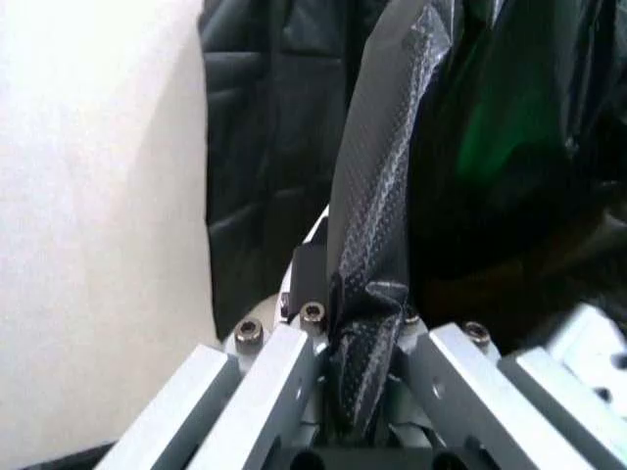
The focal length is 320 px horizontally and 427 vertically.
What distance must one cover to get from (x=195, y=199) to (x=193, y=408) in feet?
1.109

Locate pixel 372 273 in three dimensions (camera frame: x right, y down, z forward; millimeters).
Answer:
(16, 7, 86)

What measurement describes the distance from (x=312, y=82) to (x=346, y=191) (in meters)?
0.292

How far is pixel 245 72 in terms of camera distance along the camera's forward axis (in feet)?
0.992

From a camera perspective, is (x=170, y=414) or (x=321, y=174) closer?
(x=170, y=414)

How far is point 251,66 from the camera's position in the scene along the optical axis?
30.7 centimetres

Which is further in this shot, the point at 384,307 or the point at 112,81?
the point at 112,81

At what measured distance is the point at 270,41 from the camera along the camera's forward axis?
321 mm

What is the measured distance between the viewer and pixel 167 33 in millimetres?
315

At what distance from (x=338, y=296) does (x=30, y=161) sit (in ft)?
1.194

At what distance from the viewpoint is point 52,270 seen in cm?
34.4

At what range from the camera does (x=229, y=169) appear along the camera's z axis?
32.0 centimetres

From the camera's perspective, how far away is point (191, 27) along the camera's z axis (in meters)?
0.321

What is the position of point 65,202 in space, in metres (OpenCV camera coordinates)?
(-0.259, -0.027, 0.330)

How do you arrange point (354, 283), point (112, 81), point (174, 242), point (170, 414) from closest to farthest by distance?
1. point (170, 414)
2. point (354, 283)
3. point (112, 81)
4. point (174, 242)

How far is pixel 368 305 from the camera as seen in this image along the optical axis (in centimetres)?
8.6

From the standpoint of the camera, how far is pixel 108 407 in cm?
41.2

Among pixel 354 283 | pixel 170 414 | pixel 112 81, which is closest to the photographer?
pixel 170 414

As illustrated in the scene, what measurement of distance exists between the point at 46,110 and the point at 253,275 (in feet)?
0.786

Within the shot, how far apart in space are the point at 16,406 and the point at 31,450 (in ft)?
0.180

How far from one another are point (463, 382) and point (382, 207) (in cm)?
3.8

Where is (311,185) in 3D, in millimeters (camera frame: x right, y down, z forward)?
(-1, -49, 405)

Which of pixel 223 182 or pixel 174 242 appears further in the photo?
pixel 174 242
